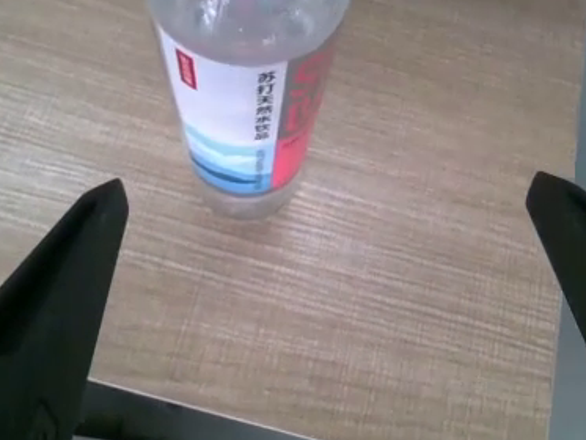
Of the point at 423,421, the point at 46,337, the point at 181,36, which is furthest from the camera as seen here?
the point at 423,421

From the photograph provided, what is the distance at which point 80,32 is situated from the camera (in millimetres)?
288

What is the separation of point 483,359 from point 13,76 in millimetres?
283

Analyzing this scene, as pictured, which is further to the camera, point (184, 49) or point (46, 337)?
point (184, 49)

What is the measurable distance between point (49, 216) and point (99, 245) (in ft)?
0.557

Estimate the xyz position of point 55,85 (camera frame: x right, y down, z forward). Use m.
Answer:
(-0.130, -0.073, 0.276)

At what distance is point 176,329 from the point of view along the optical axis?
0.776 ft

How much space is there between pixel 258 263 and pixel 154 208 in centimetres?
5.9

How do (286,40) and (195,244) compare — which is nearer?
(286,40)

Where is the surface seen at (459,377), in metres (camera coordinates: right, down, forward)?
(0.076, 0.072, 0.236)

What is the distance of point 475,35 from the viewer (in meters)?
0.303

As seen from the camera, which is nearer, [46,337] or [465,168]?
[46,337]

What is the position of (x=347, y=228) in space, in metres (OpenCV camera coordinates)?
(0.027, 0.004, 0.257)

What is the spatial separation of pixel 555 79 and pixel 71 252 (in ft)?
0.957

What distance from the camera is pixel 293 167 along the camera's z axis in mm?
214

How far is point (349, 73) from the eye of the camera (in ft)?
0.949

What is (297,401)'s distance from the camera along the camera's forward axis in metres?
0.229

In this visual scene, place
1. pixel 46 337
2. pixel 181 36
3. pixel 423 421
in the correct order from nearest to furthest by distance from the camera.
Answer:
pixel 46 337
pixel 181 36
pixel 423 421

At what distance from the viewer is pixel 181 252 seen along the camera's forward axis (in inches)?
9.80

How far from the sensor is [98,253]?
0.101 meters

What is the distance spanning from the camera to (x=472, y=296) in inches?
9.79

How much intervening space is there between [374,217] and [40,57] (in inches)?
8.02

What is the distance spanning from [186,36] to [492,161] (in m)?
0.197
